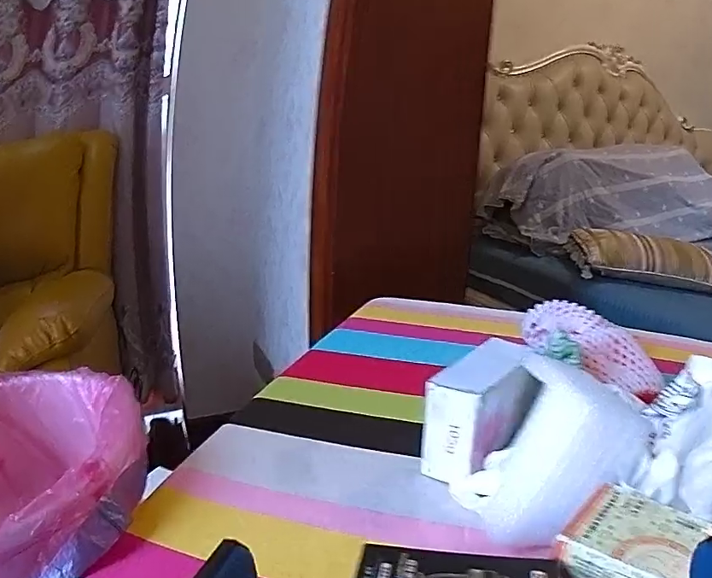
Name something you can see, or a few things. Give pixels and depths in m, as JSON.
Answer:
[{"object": "brown door panel", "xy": [408, 75], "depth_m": 0.791}]

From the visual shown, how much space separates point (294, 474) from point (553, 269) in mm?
1450

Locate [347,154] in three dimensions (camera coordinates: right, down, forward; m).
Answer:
(-0.020, -0.206, 0.791)

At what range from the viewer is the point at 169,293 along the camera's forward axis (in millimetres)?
1644

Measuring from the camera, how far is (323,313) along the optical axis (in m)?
0.852

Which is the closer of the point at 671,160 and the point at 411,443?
the point at 411,443

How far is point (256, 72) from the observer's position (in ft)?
4.879

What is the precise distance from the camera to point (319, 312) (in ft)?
2.821

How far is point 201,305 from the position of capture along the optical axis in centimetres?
163.3

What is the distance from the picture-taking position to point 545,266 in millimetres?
1627

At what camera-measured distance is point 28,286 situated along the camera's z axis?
4.152 feet

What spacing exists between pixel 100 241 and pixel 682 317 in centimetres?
160.4

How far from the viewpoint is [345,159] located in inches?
31.18

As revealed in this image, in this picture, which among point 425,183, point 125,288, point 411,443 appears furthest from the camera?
point 125,288

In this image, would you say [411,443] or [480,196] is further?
[480,196]

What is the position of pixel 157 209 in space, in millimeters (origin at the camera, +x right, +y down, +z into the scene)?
(-655, -279, 1639)

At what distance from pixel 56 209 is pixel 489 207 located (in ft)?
5.012

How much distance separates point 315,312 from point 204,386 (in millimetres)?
983
